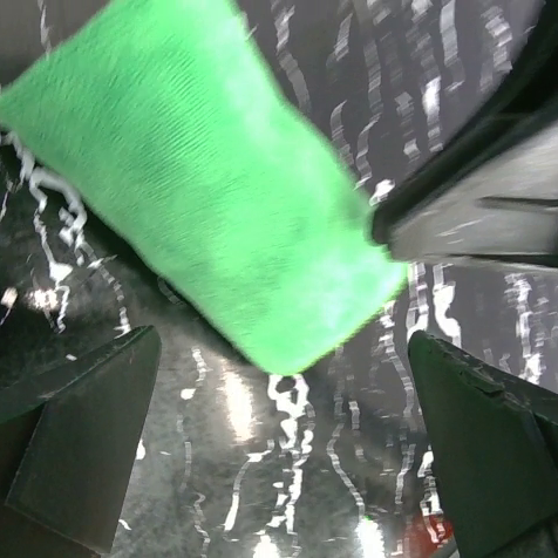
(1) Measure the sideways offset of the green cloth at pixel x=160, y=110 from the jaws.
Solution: 0.041 meters to the left
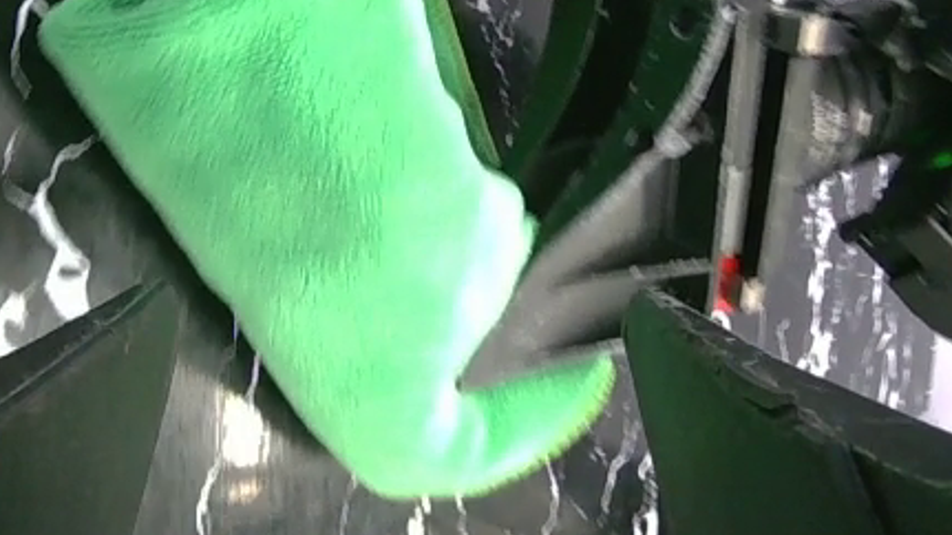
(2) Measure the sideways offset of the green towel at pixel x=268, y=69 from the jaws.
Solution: 0.028 meters to the left
